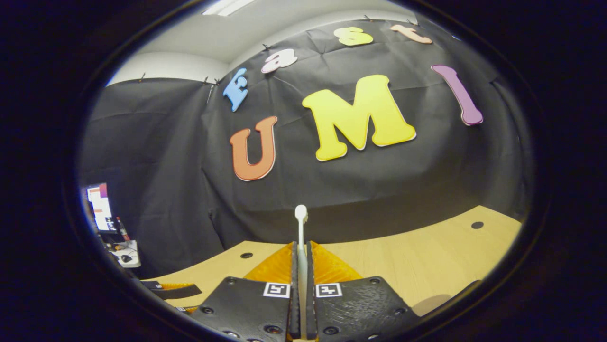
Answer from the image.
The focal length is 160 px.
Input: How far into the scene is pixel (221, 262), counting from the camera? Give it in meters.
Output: Pixel (221, 262) sits about 0.427 meters away.
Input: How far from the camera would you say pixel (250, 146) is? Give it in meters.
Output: Roughly 0.718 meters.
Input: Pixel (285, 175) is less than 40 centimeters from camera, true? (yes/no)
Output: No.
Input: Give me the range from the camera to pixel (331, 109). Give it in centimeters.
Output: Around 53.2 centimeters.
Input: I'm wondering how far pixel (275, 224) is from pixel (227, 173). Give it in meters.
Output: Looks like 0.427 meters.
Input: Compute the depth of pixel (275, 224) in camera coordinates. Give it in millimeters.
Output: I'd say 607 millimeters.
